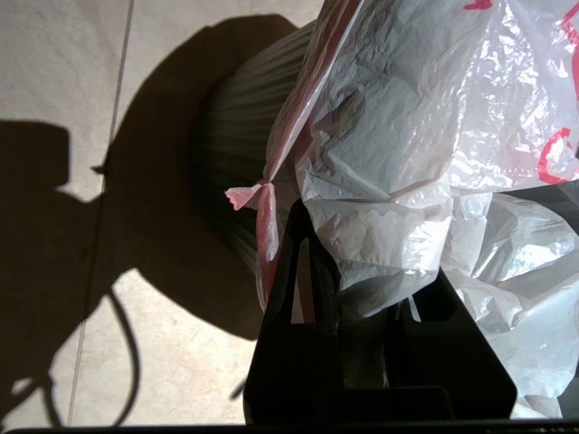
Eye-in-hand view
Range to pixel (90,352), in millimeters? Maybe 345 mm.
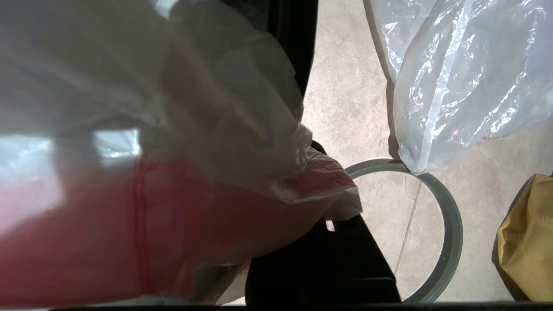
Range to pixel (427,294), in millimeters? Maybe 420 mm.
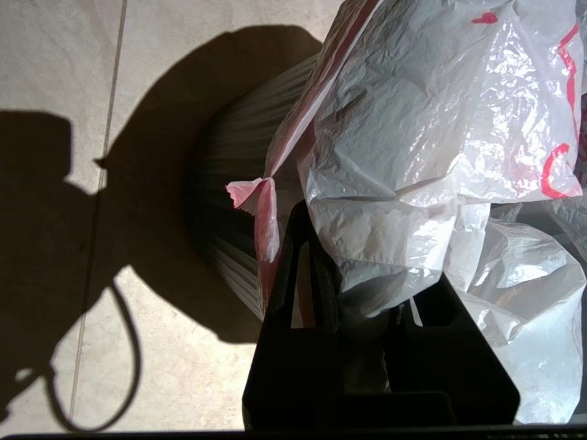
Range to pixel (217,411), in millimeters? Maybe 402 mm.
